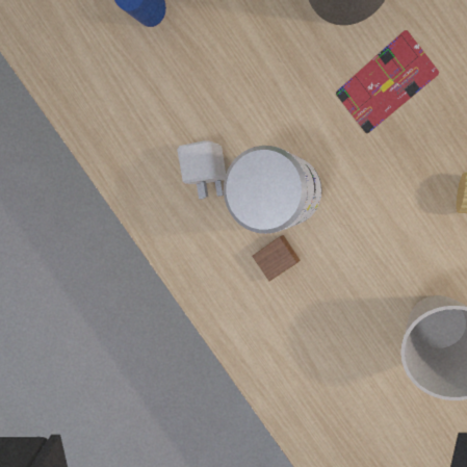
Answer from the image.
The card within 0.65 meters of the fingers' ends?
Yes.
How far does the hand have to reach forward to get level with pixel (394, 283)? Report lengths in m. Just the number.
0.342
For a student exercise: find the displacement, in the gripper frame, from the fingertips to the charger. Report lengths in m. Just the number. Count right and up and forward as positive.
[-0.061, +0.020, +0.373]
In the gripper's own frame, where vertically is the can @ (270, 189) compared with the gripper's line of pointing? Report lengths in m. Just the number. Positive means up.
+0.011
